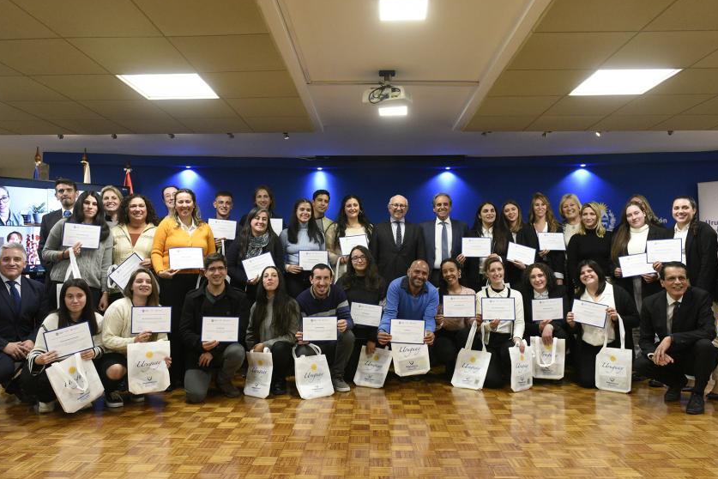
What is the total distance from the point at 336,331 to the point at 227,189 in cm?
648

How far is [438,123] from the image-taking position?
303 inches

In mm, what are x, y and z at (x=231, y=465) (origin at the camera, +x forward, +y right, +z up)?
(2898, -685, -1213)

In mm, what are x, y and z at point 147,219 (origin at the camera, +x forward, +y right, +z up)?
(5082, -1974, 188)

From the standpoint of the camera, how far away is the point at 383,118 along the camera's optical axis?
7.55 m

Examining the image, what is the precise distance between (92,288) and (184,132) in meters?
2.89

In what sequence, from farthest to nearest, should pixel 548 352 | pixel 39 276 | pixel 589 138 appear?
1. pixel 589 138
2. pixel 39 276
3. pixel 548 352

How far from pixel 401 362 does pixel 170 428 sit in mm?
1972

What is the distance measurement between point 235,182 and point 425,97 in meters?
5.14

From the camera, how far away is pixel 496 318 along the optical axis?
477 centimetres

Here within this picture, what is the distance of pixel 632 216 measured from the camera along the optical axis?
5.07m

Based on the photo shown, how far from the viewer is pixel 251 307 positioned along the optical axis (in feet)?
15.5

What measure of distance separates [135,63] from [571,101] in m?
4.23

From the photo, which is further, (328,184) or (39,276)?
(328,184)

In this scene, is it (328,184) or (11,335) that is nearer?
(11,335)

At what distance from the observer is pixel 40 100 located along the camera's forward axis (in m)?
5.49

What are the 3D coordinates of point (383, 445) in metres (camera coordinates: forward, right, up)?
(3.21, 0.15, -1.22)

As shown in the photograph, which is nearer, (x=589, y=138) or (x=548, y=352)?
(x=548, y=352)

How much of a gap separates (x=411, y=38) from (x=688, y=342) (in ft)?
10.6

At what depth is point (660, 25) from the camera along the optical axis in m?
3.72

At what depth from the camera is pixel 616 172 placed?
10.2 m

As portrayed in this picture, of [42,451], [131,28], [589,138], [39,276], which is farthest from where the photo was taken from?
[589,138]

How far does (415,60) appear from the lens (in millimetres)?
5105
